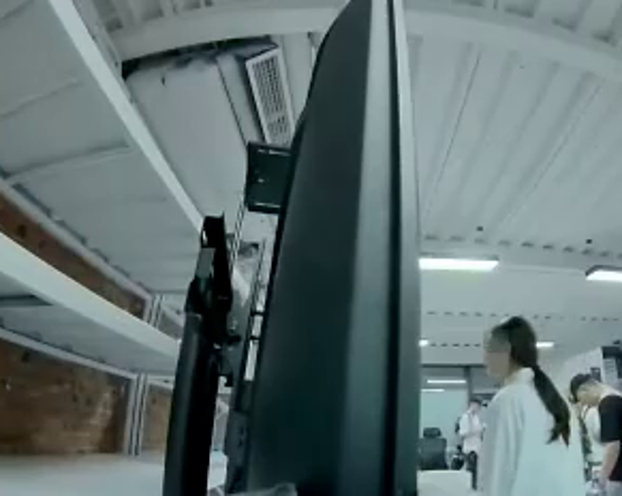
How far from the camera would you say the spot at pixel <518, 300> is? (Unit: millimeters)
approximately 3806mm

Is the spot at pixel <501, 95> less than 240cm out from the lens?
yes

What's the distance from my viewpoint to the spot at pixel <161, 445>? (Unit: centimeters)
approximately 169.4cm

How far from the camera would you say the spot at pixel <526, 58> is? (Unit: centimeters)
approximately 137.5cm

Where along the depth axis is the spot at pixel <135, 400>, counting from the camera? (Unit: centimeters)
approximately 142.9cm

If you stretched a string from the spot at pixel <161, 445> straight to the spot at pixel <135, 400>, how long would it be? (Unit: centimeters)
approximately 52.7cm

